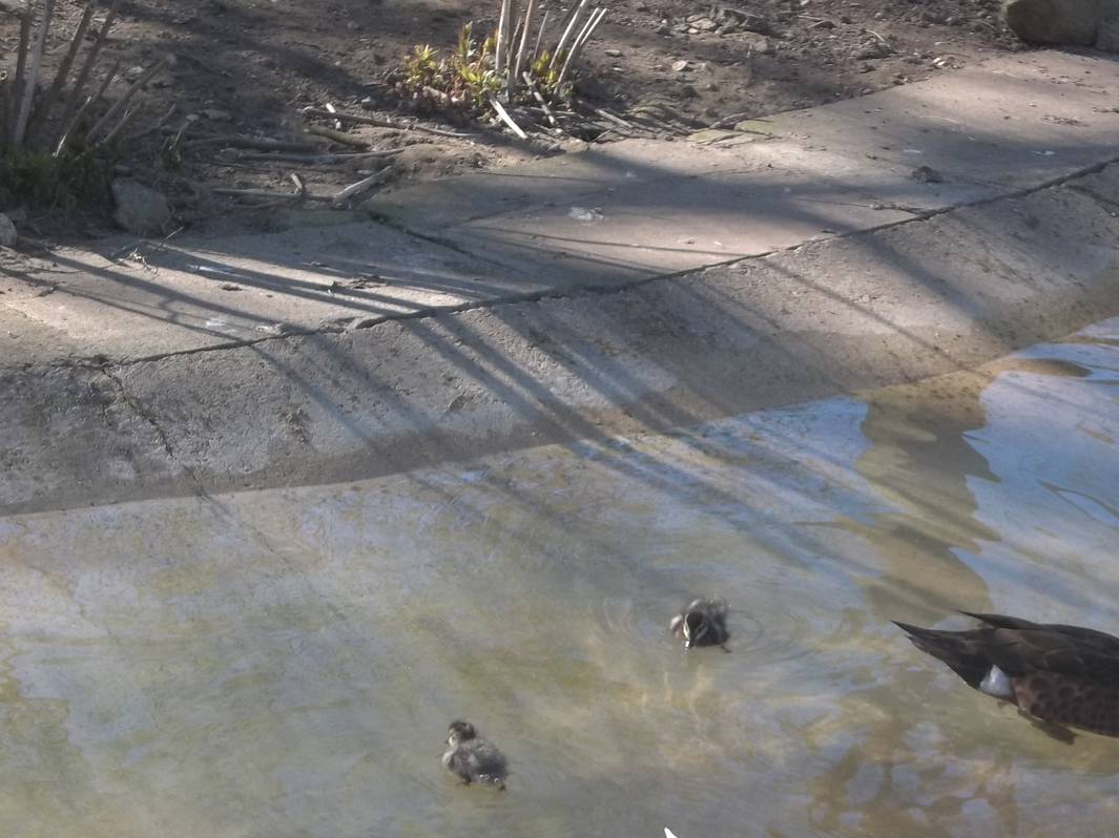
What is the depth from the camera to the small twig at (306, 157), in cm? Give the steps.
Edge pixels: (220, 153), (390, 158)
True span across the view ~ 21.2 cm
Apparent span = sqrt((390 - 220)**2 + (158 - 153)**2) = 170 px
Focal length ~ 4170 px
Distance = focal length * true span / apparent span = 4170 * 21.2 / 170 = 520.0 cm
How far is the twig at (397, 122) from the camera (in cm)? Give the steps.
Edge pixels: (298, 109), (468, 137)
True span across the view ~ 22.0 cm
Apparent span = sqrt((468 - 298)**2 + (137 - 109)**2) = 172 px
Distance = focal length * true span / apparent span = 4170 * 22.0 / 172 = 533.4 cm
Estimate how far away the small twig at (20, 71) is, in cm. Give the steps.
Edge pixels: (20, 11), (14, 147)
True span across the view ~ 16.7 cm
Apparent span = sqrt((20 - 14)**2 + (147 - 11)**2) = 136 px
Distance = focal length * true span / apparent span = 4170 * 16.7 / 136 = 512.1 cm
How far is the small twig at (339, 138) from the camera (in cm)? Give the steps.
Edge pixels: (307, 125), (370, 148)
True span across the view ~ 8.5 cm
Apparent span = sqrt((370 - 307)**2 + (148 - 125)**2) = 67 px
Distance = focal length * true span / apparent span = 4170 * 8.5 / 67 = 529.0 cm
